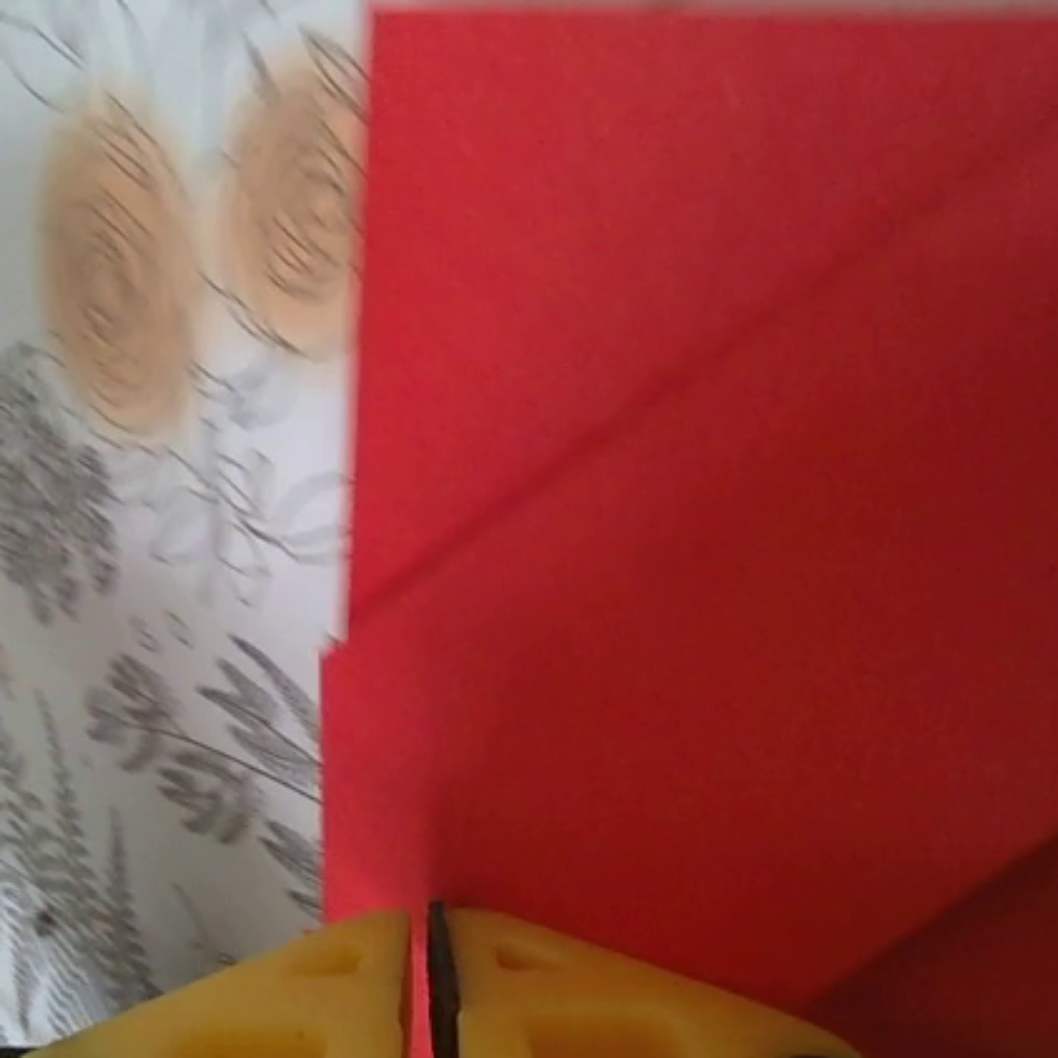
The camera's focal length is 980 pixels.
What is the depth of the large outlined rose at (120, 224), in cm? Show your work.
True size ≈ 4.1 cm
Edges: (120, 101), (120, 429)
Size in pixels = 429 − 101 = 328 px
Distance from the camera = focal length × true size ÷ size in pixels = 980 × 4.1 ÷ 328 = 12.2 cm
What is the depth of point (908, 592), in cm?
6.1
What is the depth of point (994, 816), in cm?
6.1
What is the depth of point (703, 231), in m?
0.07
